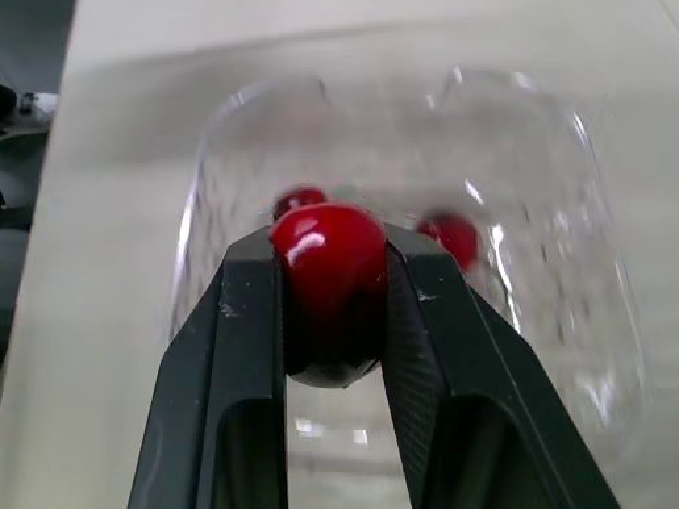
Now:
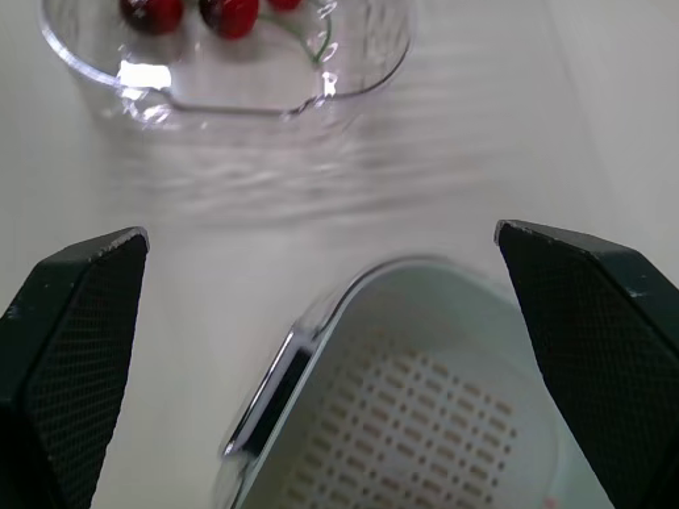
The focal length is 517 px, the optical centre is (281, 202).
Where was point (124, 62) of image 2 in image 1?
hidden
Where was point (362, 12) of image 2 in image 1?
[551, 272]
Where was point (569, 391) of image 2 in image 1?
on the gripper
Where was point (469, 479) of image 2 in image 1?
out of view
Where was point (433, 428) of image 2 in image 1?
out of view
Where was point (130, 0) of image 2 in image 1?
hidden
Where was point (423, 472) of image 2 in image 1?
out of view
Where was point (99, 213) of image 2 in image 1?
out of view
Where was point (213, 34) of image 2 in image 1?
hidden
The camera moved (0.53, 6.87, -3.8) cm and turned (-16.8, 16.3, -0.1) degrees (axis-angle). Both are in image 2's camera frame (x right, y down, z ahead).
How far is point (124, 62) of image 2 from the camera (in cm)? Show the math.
Same point in image 1: hidden, so can't triangulate
Depth ≈ 26.9 cm
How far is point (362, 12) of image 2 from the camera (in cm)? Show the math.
Same point in image 1: (551, 272)
Lens distortion: small
Corrected for the turn = (551, 272) rotated by (16.8, -16.3, 0.1) degrees = (384, 119)
Disparity in y = 119 - 12 = 107 px
Pixels from centre = 119 - 202 = -83 px
Depth = (focal length · move down - pixels from centre · move ahead) / disparity = (517 · 6.87 - (-83) · (-3.8)) / 107 = (3551.79 - 315.4) / 107 = 3236.39 / 107 = 30.2 cm
